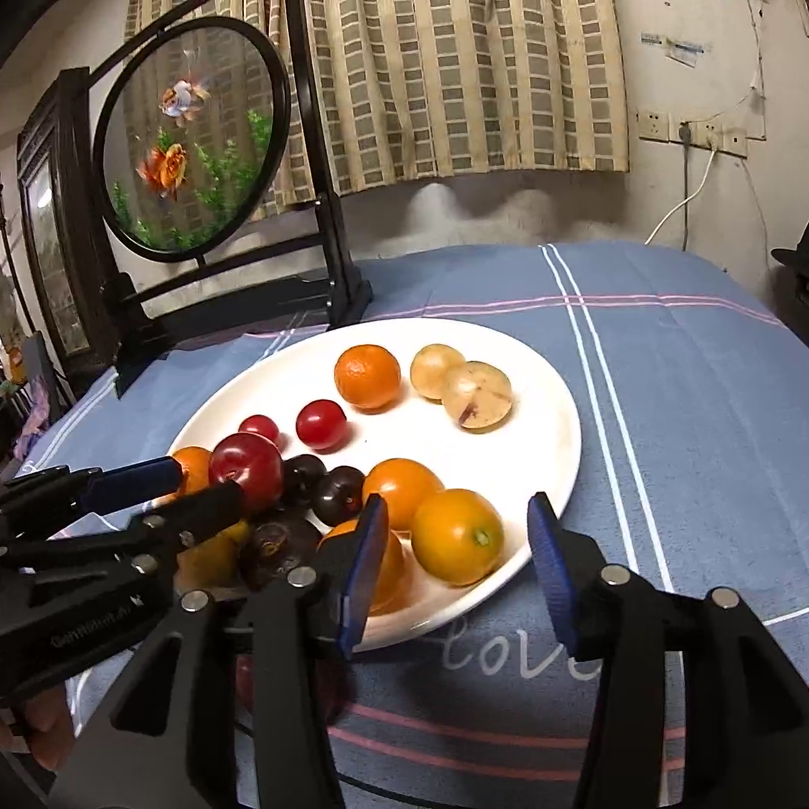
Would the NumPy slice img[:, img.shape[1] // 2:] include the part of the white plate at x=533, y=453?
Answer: yes
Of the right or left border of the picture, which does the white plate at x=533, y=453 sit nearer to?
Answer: right
